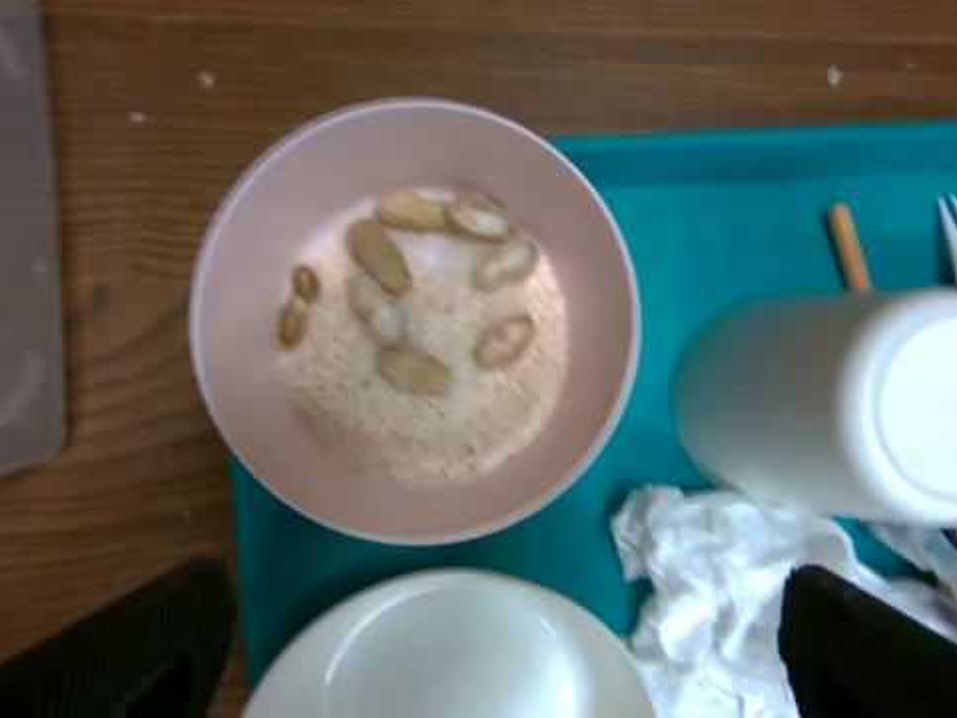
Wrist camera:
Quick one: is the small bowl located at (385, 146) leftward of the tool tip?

Yes.

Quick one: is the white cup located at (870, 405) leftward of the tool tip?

No.

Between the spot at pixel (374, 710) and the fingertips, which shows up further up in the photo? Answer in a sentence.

In the photo, the fingertips appear further up.

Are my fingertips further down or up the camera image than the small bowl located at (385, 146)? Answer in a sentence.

In the camera image, the fingertips appear further down.

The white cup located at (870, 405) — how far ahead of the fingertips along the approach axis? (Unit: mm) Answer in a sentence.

The fingertips would draw even with the white cup located at (870, 405) after a forward move of 58 millimetres.

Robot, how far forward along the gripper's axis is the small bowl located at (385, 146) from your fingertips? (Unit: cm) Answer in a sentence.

The axial distance from the jaws to the small bowl located at (385, 146) is 12.7 centimetres.

